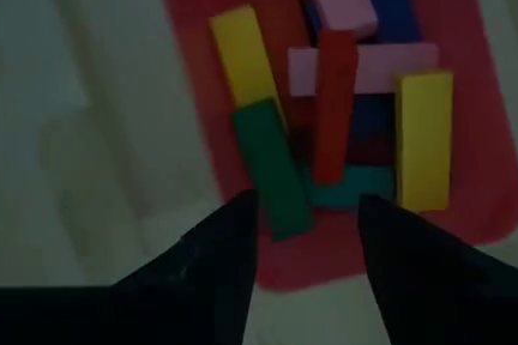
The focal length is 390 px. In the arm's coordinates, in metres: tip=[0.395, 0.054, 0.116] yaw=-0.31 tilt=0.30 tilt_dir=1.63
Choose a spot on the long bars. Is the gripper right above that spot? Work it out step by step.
Long bars: at (335, 101)
Where the gripper would land: (316, 161)
Gap right in the picture: about 0.008 m
Gap up in the picture: about 0.030 m
Picture right, in the arm's axes = (cos(yaw), sin(yaw)) = (cos(-0.31), sin(-0.31)) = (0.952, -0.305)
Picture up, in the arm's axes = (-sin(yaw), cos(yaw)) = (0.305, 0.952)
Move = gap right * picture right + gap up * picture up = 0.008 * (0.952, -0.305) + 0.030 * (0.305, 0.952) = (0.017, 0.026) m
Target = tip + move = (0.395, 0.054) + (0.017, 0.026) = (0.412, 0.080) m
Distance to move = sqrt(0.017^2 + 0.026^2) = 0.031 m
Lined up (within 0.02 m)? 0.031 >= 0.02, so no
